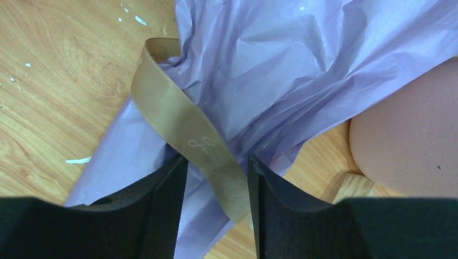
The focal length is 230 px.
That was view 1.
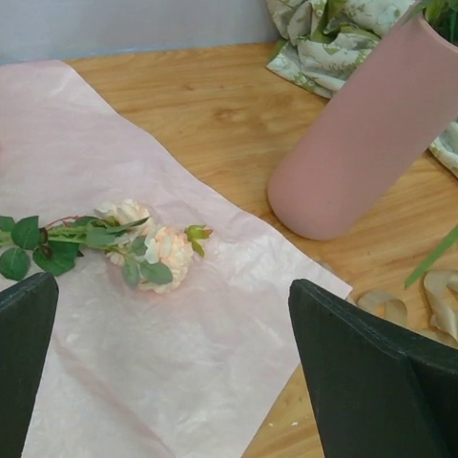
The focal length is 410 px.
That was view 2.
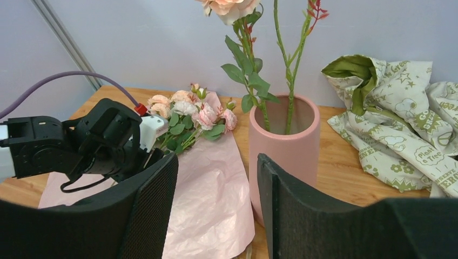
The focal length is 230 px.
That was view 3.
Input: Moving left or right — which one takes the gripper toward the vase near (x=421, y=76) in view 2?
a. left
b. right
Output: b
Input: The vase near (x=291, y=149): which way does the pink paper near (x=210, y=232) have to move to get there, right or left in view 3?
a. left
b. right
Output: b
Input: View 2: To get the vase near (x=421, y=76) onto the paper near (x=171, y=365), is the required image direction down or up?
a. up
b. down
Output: b
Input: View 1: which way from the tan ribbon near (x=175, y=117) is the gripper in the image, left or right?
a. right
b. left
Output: a
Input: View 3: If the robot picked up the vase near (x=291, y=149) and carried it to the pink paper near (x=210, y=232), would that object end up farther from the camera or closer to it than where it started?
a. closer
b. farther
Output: b
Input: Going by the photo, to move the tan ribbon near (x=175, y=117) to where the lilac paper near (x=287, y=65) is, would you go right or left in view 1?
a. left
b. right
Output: b
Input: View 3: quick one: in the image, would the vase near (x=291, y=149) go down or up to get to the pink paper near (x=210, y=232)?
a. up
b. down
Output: b
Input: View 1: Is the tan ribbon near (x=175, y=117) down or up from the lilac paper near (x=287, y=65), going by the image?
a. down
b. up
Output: a
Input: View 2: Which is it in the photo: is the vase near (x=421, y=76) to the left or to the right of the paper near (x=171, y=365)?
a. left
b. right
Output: b
